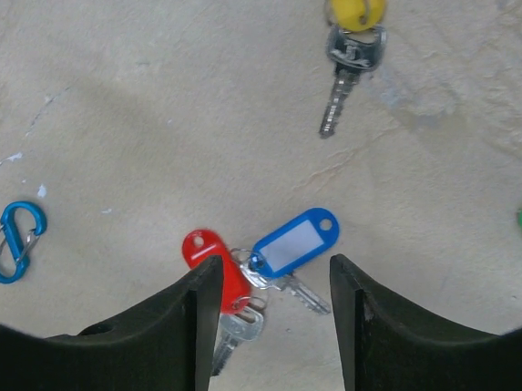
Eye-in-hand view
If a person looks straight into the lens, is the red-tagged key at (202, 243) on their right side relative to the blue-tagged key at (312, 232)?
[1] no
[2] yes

[2] yes

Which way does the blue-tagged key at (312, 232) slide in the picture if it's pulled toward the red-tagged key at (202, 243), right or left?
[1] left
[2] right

[1] left

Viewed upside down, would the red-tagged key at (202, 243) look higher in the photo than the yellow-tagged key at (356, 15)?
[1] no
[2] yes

[2] yes

